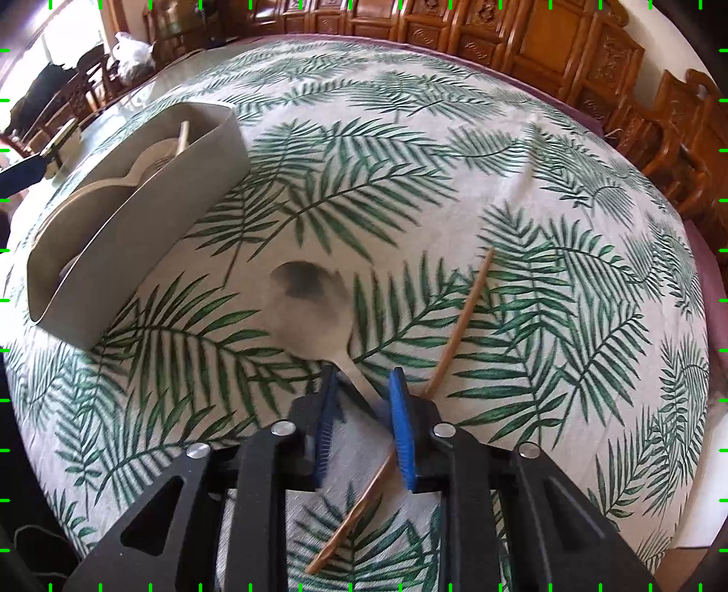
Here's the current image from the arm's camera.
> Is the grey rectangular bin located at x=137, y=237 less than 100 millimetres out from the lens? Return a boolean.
false
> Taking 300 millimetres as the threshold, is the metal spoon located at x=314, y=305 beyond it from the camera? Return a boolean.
false
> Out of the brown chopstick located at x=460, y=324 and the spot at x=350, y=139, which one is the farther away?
the spot at x=350, y=139
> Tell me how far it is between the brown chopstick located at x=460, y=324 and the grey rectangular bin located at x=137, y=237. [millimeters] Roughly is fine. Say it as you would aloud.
one hundred ninety-five millimetres
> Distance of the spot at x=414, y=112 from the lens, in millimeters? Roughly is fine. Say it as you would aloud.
two hundred thirty-one millimetres
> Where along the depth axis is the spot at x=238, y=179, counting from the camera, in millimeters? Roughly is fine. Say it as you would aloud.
one hundred seventy-nine millimetres
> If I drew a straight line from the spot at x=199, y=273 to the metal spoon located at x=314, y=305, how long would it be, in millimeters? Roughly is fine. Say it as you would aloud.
seventy-eight millimetres
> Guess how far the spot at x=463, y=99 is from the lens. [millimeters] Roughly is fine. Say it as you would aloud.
two hundred fifty-eight millimetres
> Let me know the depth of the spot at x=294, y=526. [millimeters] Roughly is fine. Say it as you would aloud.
ninety-seven millimetres
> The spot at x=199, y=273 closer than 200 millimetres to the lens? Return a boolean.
true
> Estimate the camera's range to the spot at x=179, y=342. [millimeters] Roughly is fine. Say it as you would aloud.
one hundred thirty-two millimetres
